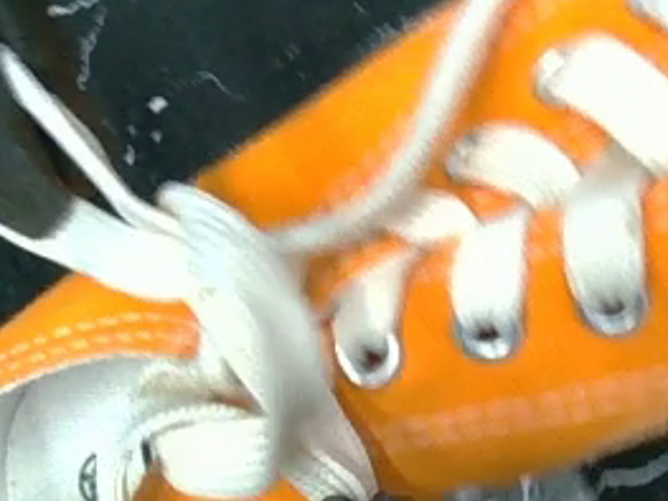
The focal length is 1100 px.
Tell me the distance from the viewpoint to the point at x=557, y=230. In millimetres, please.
140 millimetres
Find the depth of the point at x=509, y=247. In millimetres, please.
142 millimetres
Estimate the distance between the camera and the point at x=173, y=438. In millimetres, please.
149 millimetres
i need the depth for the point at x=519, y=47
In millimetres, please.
162 millimetres
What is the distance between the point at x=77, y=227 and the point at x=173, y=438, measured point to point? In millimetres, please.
35 millimetres
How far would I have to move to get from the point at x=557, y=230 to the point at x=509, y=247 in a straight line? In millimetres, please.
7 millimetres
